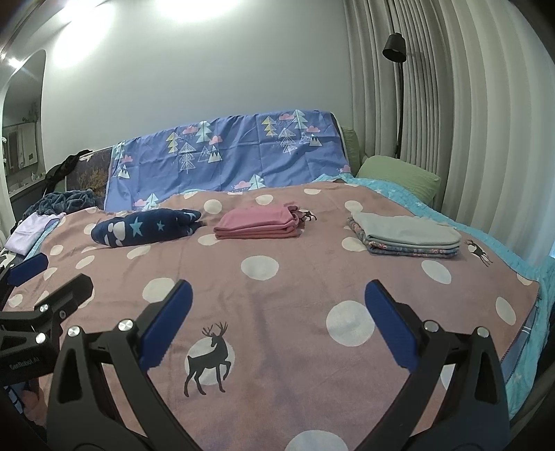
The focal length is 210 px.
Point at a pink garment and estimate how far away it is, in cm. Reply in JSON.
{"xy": [259, 221], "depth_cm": 52.0}
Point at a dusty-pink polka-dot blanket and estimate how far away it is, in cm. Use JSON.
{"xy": [305, 362], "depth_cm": 20.9}
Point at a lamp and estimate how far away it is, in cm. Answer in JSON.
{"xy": [390, 52], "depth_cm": 69.2}
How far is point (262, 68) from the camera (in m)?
1.20
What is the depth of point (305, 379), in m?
0.19
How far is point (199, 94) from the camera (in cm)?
116.4
